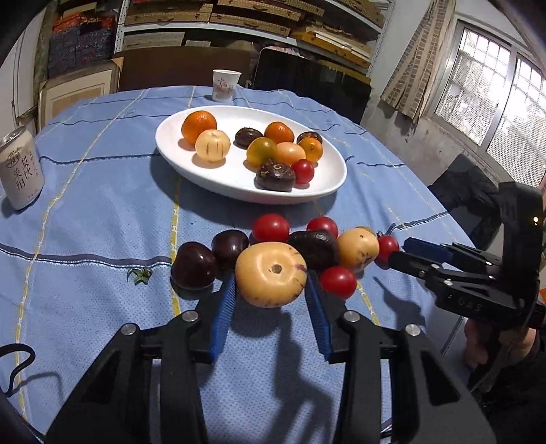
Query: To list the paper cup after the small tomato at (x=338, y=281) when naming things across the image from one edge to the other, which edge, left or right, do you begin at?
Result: right
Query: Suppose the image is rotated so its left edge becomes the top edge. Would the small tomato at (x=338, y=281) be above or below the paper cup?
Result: below
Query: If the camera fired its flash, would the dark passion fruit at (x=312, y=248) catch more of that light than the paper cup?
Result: yes
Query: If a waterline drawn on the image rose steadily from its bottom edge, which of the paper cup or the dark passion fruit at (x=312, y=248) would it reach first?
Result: the dark passion fruit
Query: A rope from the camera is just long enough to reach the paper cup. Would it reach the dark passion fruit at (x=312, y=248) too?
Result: yes
